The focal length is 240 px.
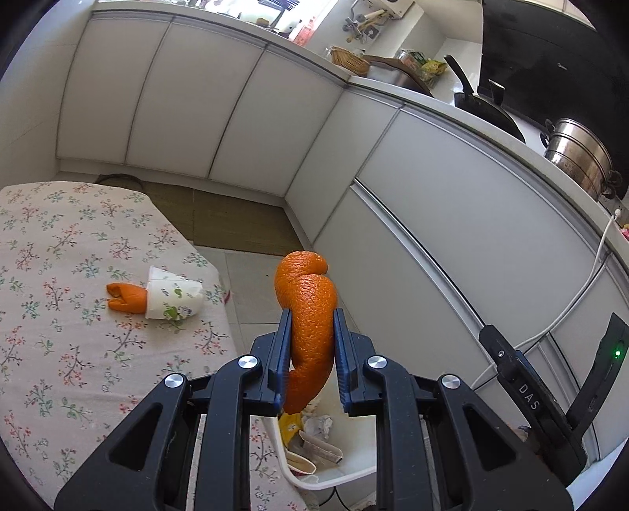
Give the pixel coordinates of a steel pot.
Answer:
(578, 157)

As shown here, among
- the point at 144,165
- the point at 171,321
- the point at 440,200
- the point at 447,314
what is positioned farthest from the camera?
the point at 144,165

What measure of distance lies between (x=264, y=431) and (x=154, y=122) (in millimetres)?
1030

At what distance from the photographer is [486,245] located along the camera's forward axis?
0.434 m

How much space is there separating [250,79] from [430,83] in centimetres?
107.4

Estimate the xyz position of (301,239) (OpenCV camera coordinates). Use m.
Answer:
(-0.059, -0.079, 1.103)

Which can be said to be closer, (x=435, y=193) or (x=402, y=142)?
(x=435, y=193)

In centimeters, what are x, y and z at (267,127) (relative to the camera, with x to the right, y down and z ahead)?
(-19.6, -54.7, 91.1)

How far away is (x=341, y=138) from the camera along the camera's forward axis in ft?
2.880

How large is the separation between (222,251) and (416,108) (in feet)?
2.651

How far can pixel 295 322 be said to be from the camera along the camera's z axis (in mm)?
106

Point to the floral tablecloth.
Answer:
(59, 256)

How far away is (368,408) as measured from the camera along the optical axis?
2.41 inches

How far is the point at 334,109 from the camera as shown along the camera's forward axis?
0.938 m

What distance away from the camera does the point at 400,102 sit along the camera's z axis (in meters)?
0.648

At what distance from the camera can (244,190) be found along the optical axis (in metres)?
1.101

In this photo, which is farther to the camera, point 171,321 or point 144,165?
point 144,165

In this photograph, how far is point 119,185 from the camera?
0.748 metres

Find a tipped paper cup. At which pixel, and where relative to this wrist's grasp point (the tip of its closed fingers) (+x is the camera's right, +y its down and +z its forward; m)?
[175, 300], offset (-0.180, 0.021, 0.145)

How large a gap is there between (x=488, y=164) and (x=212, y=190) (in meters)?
1.074
